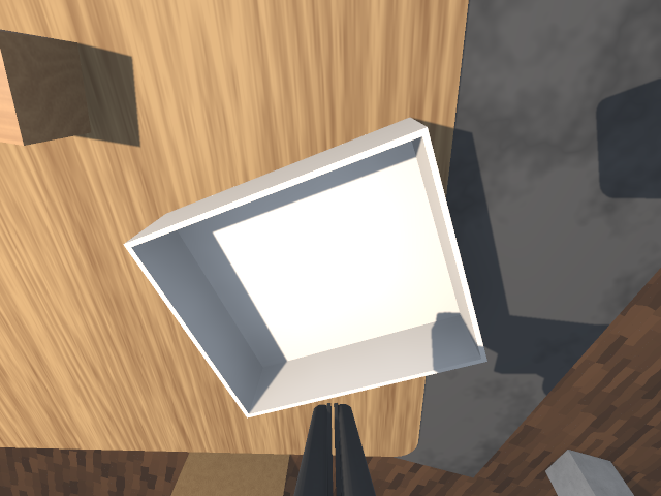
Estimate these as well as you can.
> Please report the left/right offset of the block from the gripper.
Best guess: 11.0 centimetres left.
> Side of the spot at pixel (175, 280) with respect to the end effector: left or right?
Easy: left.
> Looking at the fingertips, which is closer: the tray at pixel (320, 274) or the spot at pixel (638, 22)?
The tray is the nearer one.
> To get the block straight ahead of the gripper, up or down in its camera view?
Up, in the camera frame.
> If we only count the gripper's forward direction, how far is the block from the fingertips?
6.5 centimetres from the fingertips.
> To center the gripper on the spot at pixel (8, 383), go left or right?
From what I can see, left.
